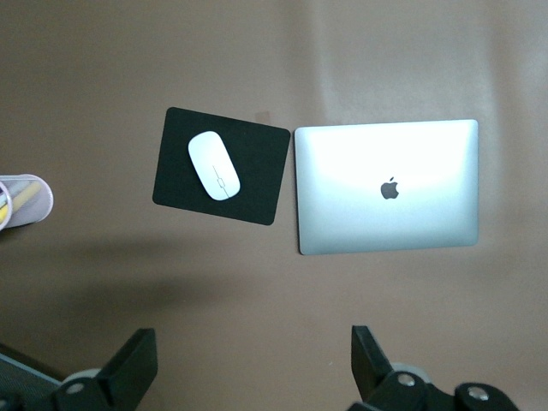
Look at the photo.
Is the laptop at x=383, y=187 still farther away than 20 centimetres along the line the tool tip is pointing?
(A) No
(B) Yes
B
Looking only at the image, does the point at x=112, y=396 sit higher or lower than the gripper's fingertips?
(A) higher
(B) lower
B
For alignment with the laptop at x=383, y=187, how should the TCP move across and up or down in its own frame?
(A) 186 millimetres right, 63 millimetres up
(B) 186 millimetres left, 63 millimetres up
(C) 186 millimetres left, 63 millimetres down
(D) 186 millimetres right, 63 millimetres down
A
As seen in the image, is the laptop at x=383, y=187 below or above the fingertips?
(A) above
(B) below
A
